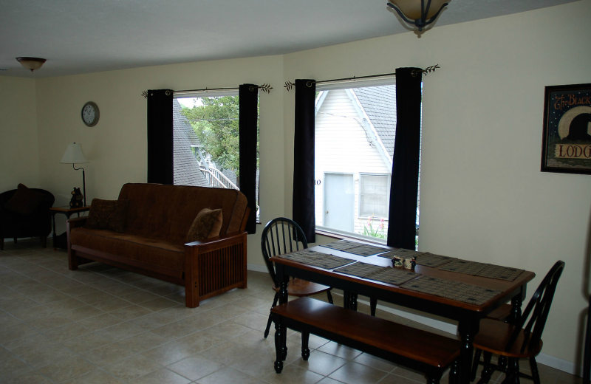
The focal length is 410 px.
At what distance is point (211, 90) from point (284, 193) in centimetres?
160

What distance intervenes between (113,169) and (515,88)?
5.21 m

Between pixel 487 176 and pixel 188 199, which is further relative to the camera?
pixel 188 199

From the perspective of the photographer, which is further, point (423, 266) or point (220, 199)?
point (220, 199)

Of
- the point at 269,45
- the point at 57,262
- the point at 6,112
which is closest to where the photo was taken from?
the point at 269,45

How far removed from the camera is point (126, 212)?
4887mm

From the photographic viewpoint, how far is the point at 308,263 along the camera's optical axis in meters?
2.59

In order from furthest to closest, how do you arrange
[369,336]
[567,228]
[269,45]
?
[269,45], [567,228], [369,336]

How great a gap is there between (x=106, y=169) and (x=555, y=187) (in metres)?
5.59

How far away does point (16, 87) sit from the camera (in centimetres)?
640

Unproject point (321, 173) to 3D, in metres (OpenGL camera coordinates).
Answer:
(0.29, 0.21, -4.52)

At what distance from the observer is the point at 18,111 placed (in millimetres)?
6449

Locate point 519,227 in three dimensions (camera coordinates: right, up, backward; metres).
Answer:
(1.65, -0.26, -3.02)

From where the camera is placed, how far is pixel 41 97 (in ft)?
21.6

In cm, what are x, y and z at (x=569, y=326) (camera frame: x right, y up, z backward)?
(188, -92, -281)

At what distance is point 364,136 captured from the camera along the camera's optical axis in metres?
4.10

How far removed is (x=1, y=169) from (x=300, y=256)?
5808 mm

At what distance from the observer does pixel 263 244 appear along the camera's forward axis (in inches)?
121

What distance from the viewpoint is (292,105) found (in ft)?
14.9

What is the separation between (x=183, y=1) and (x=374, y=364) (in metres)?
2.86

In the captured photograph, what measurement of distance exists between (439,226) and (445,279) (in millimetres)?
1258

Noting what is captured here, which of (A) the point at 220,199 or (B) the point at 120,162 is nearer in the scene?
(A) the point at 220,199

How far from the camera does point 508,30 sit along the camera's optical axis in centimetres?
303
